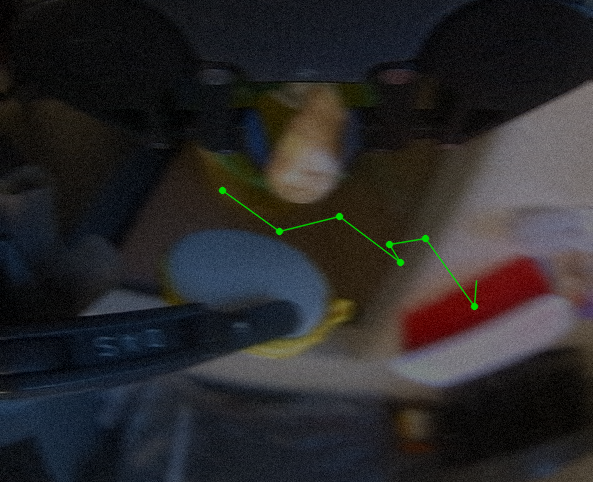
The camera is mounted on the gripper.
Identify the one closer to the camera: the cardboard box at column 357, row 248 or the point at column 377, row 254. Should be the point at column 377, row 254.
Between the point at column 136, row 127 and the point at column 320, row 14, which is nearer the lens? The point at column 320, row 14 is closer to the camera.
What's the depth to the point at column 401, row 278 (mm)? I'd say 291 millimeters.
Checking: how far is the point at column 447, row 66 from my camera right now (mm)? Approximately 51 millimeters.
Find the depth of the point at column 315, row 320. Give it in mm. The point at column 315, row 320 sits about 157 millimeters away.
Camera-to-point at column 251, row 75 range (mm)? I'd estimate 60 millimeters.
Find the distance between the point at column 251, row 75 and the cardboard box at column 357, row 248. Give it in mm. About 451 millimeters apart.
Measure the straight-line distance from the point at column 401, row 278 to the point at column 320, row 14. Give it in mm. The distance is about 279 millimeters.
